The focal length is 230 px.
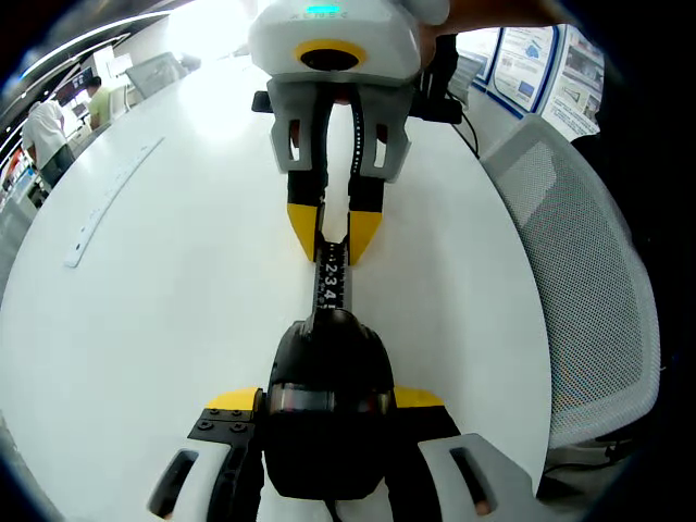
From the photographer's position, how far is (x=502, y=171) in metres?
0.27

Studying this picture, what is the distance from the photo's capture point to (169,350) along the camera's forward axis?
14.2cm

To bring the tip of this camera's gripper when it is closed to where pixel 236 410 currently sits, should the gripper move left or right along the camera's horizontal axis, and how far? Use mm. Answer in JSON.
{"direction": "left", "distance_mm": 45}

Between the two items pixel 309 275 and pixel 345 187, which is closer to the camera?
pixel 309 275

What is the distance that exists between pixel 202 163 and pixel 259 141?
8.5 cm

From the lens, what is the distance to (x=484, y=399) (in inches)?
5.18

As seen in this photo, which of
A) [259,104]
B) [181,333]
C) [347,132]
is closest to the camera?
[259,104]

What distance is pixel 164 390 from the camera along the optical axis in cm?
12.6

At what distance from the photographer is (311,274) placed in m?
0.18

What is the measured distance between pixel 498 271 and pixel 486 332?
0.07 m

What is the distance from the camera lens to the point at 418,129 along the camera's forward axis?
0.990ft

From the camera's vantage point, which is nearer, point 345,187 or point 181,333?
point 181,333

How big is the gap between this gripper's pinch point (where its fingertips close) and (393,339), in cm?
5.4

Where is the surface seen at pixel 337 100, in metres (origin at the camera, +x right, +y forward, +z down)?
(0.000, 0.123, -0.115)

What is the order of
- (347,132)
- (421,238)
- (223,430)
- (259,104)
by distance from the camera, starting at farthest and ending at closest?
1. (347,132)
2. (421,238)
3. (259,104)
4. (223,430)

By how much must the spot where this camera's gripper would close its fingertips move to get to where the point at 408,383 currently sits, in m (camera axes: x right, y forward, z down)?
(0.045, 0.025, 0.017)

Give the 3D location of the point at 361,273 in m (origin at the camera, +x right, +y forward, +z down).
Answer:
(0.018, 0.179, 0.000)

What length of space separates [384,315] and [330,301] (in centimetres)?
4.1

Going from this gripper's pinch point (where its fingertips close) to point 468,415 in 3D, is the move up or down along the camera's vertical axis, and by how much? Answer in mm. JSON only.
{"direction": "down", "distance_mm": 48}

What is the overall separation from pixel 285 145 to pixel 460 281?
17.3 centimetres

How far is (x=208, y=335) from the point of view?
0.495 feet

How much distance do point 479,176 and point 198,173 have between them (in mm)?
376

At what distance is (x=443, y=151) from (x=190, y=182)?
347 millimetres

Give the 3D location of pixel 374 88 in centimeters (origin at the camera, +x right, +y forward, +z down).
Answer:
(2.0, 9.8, -10.4)

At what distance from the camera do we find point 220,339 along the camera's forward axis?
0.492 ft

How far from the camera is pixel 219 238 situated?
7.55 inches

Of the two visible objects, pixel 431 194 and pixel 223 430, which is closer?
pixel 223 430
